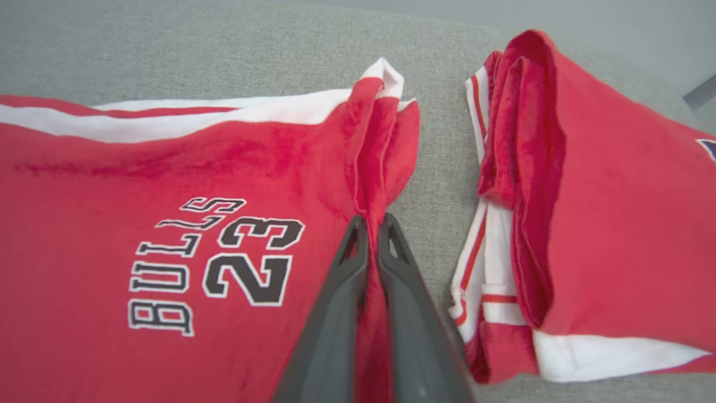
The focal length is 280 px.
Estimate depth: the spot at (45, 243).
11.0 centimeters
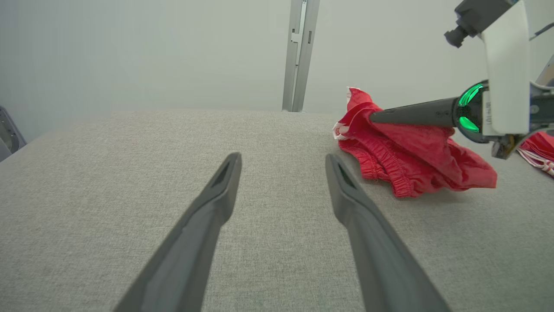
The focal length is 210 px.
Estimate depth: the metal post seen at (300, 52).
67.3 centimeters
